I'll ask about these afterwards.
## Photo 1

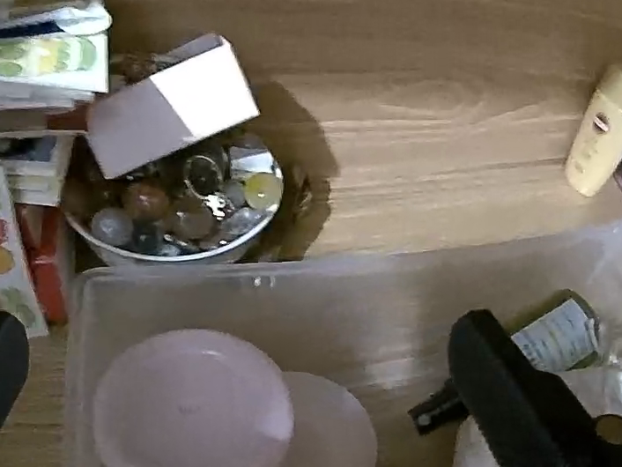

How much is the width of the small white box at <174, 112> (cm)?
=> 3.4
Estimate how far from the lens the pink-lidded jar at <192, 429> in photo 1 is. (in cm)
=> 14.0
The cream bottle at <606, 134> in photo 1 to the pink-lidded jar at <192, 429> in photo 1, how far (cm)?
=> 34.8
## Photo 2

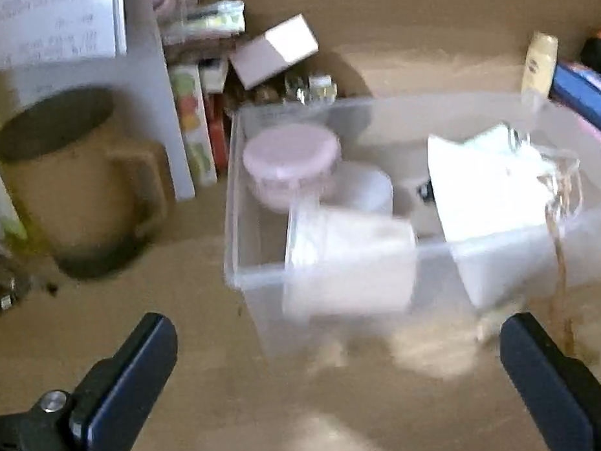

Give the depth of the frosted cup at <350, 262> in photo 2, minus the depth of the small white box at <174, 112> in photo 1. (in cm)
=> -5.4
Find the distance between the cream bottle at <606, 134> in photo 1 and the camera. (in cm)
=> 32.6
